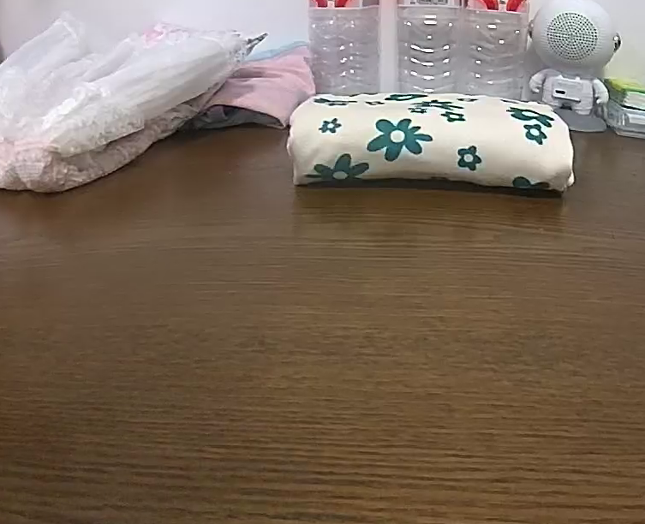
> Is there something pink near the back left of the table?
Yes, there is pink folded fabric there.
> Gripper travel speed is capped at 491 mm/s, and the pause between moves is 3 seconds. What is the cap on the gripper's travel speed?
The gripper's travel speed is capped at 491 mm/s.
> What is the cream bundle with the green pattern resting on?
a brown wooden surface
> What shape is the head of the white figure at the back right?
round, like a ball
> From where the camera sits, does the surface at (128, 344) lie nearer than the spot at (431, 139)? (Y/N)
Y
